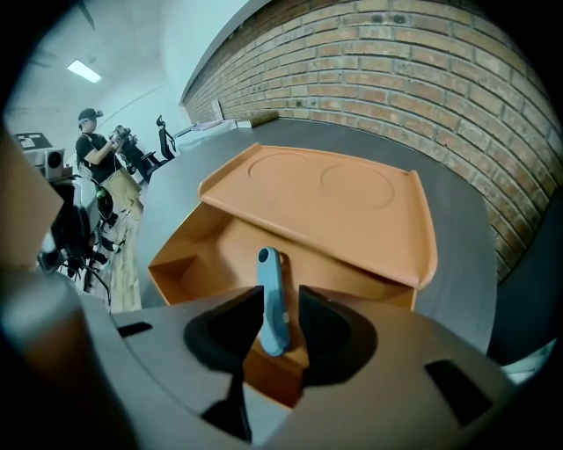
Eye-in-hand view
Input: nearer the camera? the surface at x=257, y=245 or the surface at x=185, y=163
Output: the surface at x=257, y=245
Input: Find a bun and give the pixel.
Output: I don't see a bun.
Input: Judging from the image, how far is the surface at x=294, y=255 from the surface at x=372, y=135?
Output: 21.0 in
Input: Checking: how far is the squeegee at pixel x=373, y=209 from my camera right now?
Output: I don't see the squeegee anywhere in the frame.
Input: Is an open orange box in the frame?
Output: yes
